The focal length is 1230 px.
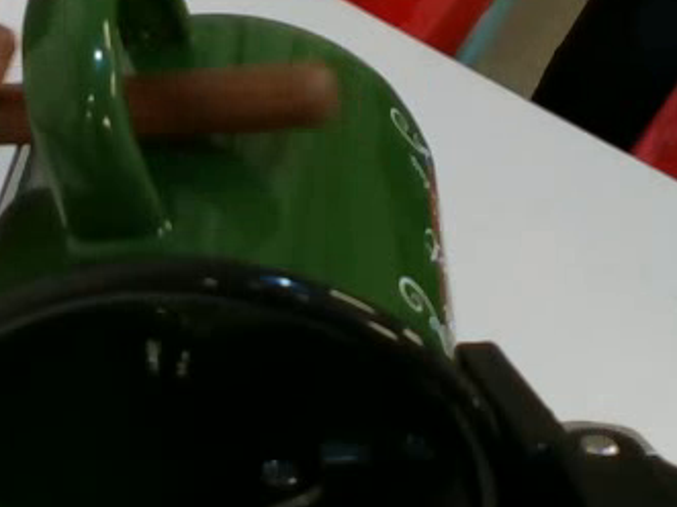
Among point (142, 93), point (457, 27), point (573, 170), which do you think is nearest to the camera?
point (142, 93)

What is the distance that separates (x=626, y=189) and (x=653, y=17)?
35.9 cm

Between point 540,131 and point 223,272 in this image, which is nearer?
point 223,272

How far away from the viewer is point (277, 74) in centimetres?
16.5

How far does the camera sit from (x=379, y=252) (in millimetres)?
157

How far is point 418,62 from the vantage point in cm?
66.3

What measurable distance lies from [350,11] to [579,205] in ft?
0.531

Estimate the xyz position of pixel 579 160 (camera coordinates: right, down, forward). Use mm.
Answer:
(123, -48, 649)

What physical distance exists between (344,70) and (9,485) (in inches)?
3.25

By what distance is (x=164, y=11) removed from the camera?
0.581 ft

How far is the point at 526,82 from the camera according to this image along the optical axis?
130.0cm

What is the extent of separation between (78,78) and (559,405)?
43.4cm

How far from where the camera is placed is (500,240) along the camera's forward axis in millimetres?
596

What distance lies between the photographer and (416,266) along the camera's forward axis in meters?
0.163

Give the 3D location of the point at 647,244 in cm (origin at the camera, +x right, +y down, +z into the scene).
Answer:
(15.0, -0.5, 62.4)

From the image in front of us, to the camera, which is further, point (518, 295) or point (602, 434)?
point (518, 295)

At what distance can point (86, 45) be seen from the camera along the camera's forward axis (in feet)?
0.443

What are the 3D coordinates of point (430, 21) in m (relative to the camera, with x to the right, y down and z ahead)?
(0.062, -0.156, 0.832)

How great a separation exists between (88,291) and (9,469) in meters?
0.063

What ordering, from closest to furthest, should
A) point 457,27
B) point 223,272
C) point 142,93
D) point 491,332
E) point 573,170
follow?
1. point 223,272
2. point 142,93
3. point 491,332
4. point 573,170
5. point 457,27

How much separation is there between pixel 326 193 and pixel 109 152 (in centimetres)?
3.6

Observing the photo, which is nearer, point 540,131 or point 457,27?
point 540,131

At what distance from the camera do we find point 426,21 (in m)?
0.830
